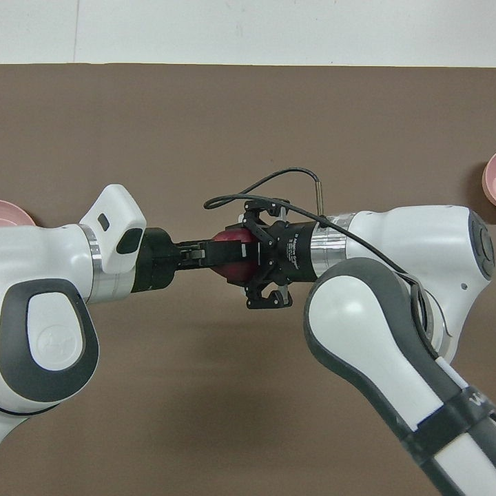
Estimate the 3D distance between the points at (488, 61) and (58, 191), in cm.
87.6
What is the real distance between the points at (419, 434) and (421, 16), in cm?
88.9
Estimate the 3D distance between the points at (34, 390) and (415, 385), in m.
0.319
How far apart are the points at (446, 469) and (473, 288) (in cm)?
17.7
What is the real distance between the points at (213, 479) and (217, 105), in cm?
69.0
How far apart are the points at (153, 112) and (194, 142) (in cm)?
10.3
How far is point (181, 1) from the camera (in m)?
0.953
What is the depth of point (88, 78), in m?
0.922
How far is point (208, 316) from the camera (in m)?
0.861
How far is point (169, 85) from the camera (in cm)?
92.5
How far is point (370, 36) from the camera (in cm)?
94.6
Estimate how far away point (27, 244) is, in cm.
45.0
